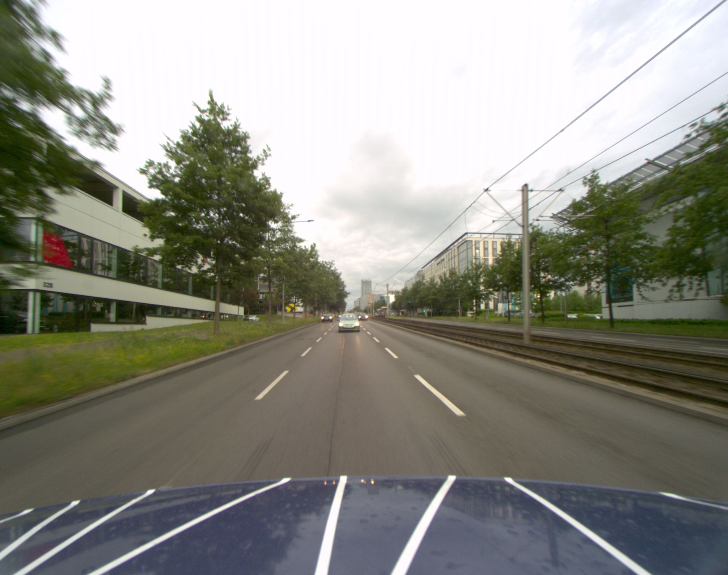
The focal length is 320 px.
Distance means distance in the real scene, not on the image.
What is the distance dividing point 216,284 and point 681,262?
2590 centimetres

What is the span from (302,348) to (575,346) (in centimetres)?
1273

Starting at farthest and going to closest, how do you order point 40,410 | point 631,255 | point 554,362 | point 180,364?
point 631,255 → point 554,362 → point 180,364 → point 40,410

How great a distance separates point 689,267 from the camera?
66.3ft

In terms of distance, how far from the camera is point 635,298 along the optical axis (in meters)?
45.0

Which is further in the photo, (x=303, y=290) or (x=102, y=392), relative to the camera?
(x=303, y=290)

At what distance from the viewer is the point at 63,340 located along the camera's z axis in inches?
572

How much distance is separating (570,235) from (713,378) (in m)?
26.3

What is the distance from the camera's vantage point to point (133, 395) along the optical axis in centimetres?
655

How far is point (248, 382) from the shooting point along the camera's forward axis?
7.74m

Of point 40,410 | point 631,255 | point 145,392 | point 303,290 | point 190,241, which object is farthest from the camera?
point 303,290

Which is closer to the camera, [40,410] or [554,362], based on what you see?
[40,410]

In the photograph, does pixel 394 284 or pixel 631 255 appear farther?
pixel 394 284

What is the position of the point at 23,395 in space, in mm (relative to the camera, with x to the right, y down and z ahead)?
(-6365, 2009, 5421)

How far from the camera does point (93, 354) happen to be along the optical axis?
9826 millimetres

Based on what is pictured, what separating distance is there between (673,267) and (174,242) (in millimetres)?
27298

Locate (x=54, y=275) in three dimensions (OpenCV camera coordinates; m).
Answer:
(-18.16, -0.69, 17.74)

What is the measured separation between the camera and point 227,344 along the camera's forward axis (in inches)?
547

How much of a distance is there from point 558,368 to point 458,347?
4.77m

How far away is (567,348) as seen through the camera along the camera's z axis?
45.1 feet

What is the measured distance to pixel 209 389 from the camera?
7037 mm

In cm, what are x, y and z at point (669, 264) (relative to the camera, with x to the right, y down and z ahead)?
(1759, -120, 2001)

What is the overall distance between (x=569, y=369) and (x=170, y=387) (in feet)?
35.2
